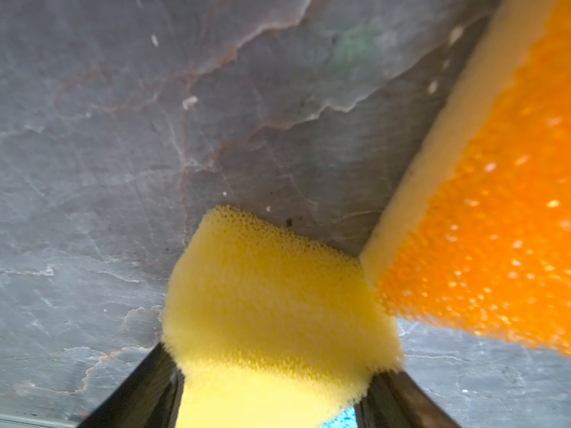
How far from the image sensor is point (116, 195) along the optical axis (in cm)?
7.8

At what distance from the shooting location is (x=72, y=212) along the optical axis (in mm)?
82

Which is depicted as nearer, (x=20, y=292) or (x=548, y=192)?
(x=548, y=192)

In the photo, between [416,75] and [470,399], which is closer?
[416,75]

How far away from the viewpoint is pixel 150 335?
0.404 feet

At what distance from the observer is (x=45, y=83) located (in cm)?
5.9

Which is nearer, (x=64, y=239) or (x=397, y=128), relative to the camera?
(x=397, y=128)

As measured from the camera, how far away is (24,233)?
89 mm

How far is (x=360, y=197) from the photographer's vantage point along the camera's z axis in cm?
7.5

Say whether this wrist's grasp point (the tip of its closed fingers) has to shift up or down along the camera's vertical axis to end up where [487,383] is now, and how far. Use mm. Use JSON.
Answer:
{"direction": "down", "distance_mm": 30}

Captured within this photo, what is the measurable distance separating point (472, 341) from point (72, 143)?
0.166 m

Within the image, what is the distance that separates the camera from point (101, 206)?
0.263ft

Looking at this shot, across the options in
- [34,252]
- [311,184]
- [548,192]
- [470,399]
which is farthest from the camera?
[470,399]

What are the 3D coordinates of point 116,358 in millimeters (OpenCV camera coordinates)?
(-101, 81, 139)

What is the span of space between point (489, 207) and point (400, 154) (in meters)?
0.023

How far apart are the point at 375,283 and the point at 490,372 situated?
98 mm

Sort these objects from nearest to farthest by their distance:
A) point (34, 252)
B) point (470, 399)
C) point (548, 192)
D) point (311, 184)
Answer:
1. point (548, 192)
2. point (311, 184)
3. point (34, 252)
4. point (470, 399)

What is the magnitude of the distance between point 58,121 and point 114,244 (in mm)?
45

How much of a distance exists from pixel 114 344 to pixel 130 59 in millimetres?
140

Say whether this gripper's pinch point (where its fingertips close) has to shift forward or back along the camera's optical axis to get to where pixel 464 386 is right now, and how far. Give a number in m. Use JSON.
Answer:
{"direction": "forward", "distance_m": 0.034}

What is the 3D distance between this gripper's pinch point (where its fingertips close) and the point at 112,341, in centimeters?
9.6

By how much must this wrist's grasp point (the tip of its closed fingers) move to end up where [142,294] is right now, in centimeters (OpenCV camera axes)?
(-5.7, -1.3, 1.0)

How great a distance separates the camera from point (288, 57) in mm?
55

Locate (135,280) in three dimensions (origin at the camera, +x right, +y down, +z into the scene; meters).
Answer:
(-0.065, 0.027, 0.100)

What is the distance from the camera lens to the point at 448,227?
0.185ft

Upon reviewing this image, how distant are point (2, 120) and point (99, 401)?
0.665ft

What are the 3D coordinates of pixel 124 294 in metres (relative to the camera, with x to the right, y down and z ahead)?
(-0.074, 0.035, 0.106)
